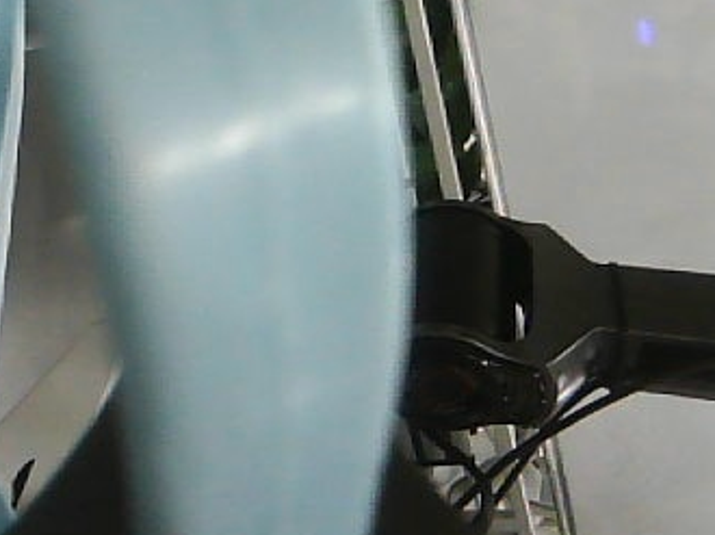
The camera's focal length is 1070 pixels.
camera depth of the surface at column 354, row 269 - 2.5 in
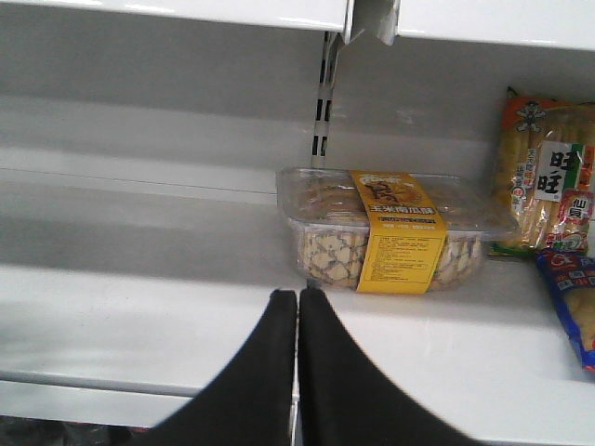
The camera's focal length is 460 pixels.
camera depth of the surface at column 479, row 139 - 23.3 in
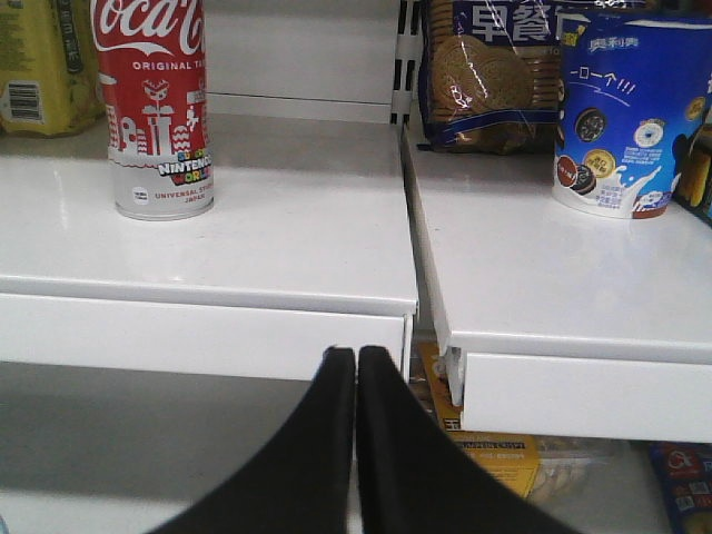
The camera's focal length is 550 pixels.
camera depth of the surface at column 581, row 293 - 9.2 in
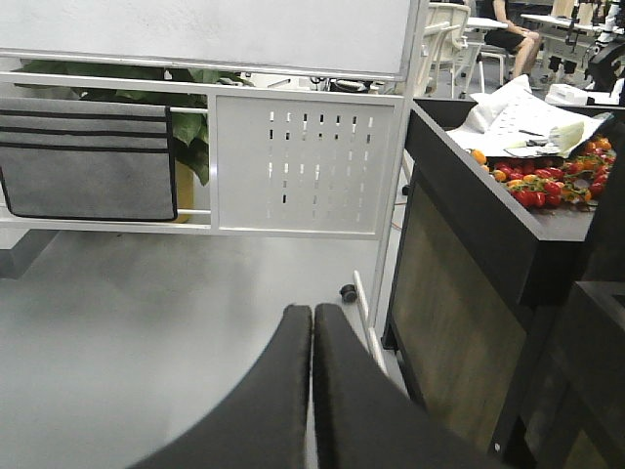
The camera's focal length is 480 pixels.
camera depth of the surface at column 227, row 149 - 44.7 in
